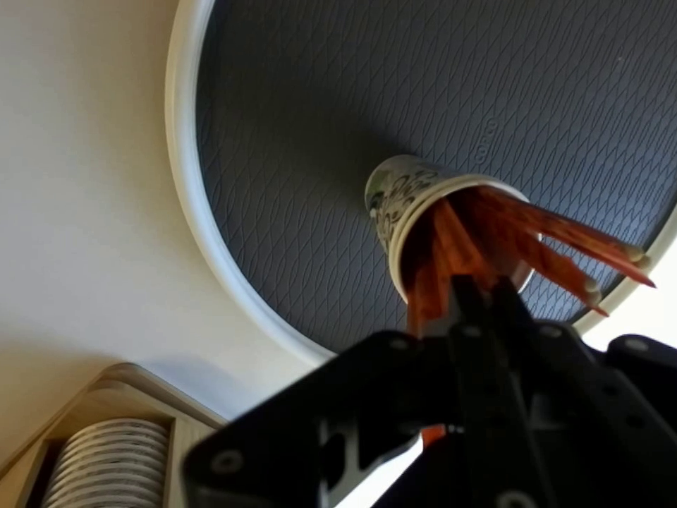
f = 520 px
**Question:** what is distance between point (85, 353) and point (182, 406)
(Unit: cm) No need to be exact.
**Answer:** approximately 8 centimetres

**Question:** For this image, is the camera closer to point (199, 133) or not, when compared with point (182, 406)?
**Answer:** yes

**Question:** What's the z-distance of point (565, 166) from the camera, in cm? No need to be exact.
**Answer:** approximately 41 centimetres

